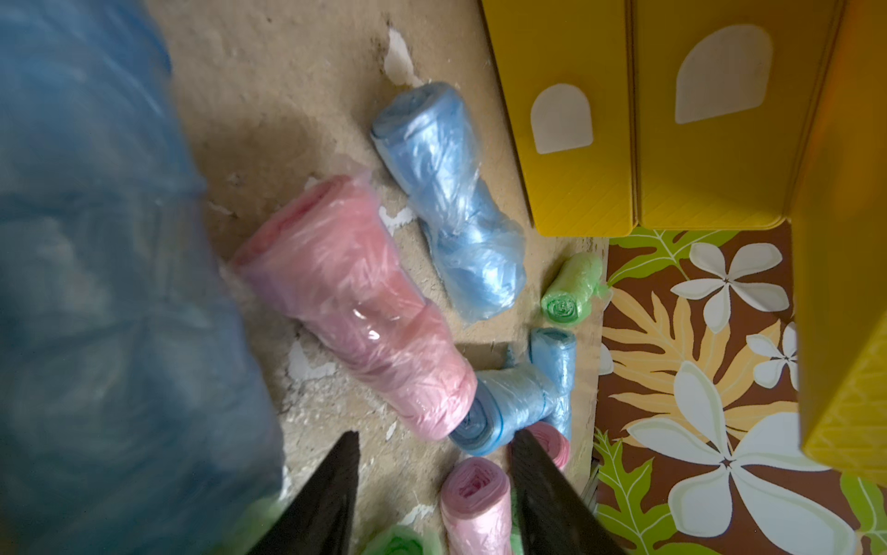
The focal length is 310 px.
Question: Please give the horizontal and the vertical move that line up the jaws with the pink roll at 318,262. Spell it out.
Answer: Left three centimetres; up five centimetres

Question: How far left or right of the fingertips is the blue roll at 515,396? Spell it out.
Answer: Right four centimetres

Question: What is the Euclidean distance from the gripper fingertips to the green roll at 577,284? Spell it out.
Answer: Twenty-four centimetres

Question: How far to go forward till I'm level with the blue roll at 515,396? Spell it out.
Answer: Seven centimetres

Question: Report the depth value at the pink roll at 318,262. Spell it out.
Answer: Eight centimetres

